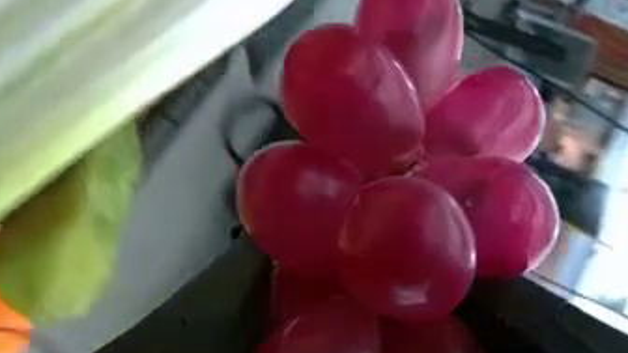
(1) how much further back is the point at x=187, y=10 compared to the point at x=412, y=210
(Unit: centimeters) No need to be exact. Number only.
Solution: 9
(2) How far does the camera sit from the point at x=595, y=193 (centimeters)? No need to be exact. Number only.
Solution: 438
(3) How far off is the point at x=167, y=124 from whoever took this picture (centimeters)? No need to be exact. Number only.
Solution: 51
